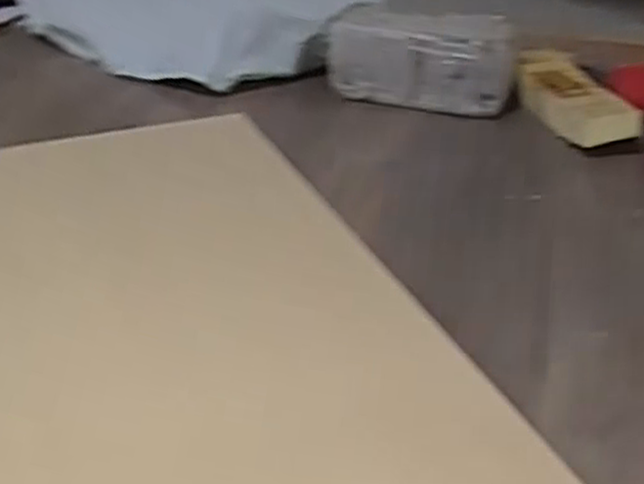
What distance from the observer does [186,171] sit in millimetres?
819

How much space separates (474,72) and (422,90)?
0.069 meters

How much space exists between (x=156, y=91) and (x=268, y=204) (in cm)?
34.5

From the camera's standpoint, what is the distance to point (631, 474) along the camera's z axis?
46.3 cm

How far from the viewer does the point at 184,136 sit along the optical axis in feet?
2.835

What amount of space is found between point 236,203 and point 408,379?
0.971 feet

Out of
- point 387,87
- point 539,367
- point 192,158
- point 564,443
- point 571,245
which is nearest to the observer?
point 564,443

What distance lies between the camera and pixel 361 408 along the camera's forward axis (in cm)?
62.4

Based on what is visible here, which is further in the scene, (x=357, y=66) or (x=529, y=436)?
(x=357, y=66)

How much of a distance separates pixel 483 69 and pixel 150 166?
16.67 inches

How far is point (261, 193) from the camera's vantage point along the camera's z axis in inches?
30.76

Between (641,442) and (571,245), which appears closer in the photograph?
(641,442)

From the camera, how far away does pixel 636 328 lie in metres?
0.605

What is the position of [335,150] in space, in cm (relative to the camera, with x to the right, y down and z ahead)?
(1.7, -10.7, 89.9)

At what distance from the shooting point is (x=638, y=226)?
0.735 m

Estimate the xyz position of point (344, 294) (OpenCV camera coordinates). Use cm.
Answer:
(2.0, 4.6, 64.9)

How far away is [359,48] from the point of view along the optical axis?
976 mm

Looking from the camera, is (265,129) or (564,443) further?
(265,129)

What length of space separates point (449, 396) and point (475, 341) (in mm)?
47

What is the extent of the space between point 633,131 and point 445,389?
0.460m

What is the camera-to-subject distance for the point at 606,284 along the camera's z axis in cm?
65.4

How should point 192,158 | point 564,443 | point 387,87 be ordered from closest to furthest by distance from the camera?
point 564,443 → point 192,158 → point 387,87

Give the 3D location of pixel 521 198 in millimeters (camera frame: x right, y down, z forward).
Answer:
(212, -47, 791)
